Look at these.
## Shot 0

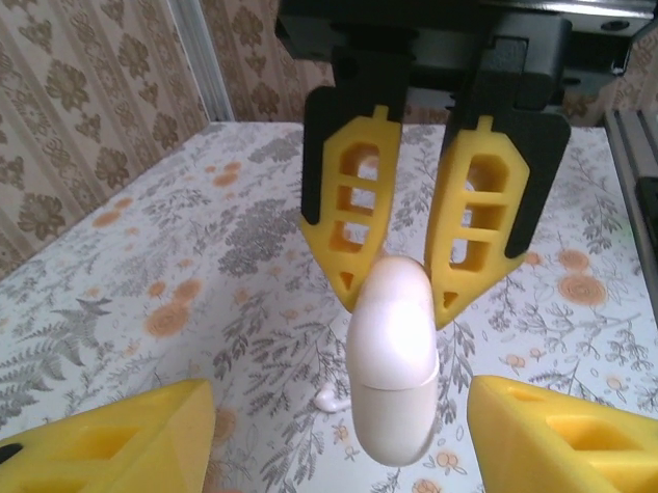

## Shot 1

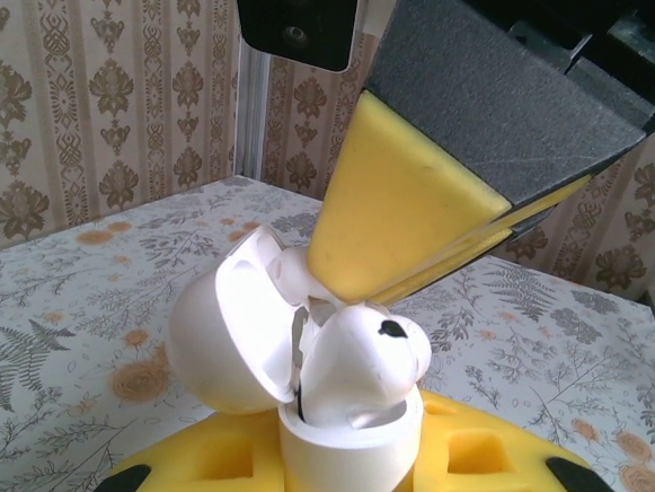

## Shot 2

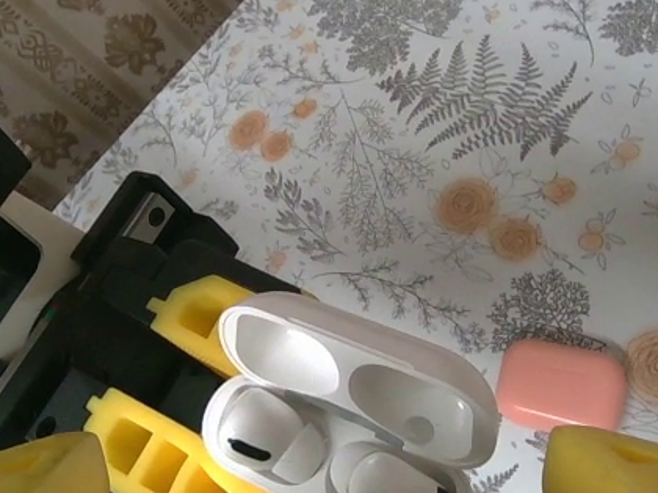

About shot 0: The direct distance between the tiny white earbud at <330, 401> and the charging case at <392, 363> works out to 24.6 centimeters.
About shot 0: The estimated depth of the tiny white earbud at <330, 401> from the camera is 31.5 centimeters.
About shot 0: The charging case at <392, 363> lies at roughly 8.8 centimeters from the camera.
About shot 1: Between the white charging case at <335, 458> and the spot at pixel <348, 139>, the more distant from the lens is the spot at pixel <348, 139>.
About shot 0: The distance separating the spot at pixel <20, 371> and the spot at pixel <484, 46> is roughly 47.7 centimeters.
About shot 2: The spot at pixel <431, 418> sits 11.7 centimeters from the camera.
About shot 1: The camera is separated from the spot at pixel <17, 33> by 48.1 centimeters.
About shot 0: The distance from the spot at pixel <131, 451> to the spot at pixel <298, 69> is 80.2 centimeters.
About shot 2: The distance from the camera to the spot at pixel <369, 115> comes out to 46.6 centimeters.
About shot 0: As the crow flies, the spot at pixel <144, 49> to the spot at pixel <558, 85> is 79.2 centimeters.
